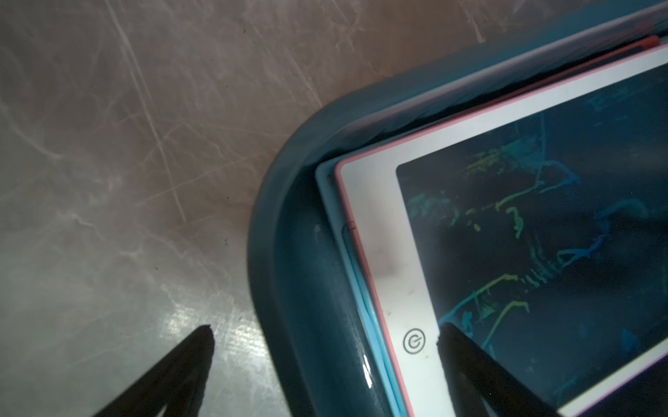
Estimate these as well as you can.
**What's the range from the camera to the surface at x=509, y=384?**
About 6.6 cm from the camera.

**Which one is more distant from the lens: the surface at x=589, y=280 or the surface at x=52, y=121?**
The surface at x=589, y=280 is farther.

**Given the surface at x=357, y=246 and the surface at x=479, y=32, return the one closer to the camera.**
Closer: the surface at x=357, y=246

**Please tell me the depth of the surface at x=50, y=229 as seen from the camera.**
12.0 cm.

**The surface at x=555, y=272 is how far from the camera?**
Close to 13.9 cm.

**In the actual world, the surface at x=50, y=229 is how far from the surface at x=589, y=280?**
30.7 cm

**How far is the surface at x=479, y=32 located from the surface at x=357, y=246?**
Looks like 16.4 cm.

